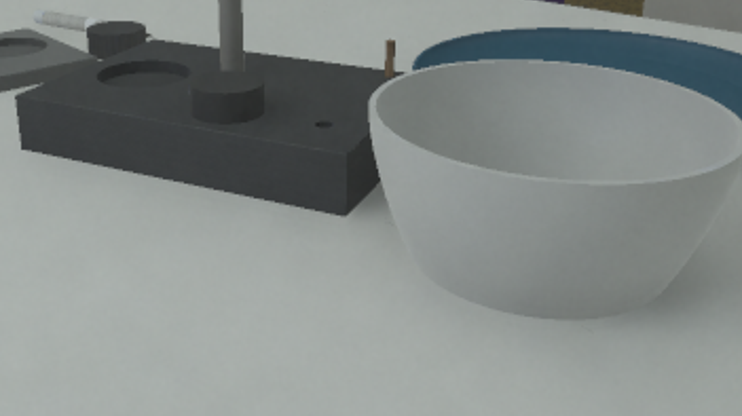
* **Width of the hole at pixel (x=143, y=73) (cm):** 4.3
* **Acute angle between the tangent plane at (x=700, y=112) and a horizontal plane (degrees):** 83
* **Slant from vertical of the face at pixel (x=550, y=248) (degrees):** 16
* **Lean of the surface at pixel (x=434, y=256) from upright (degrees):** 22
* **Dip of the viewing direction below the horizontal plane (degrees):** 26
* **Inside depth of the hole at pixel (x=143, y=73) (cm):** 0.6
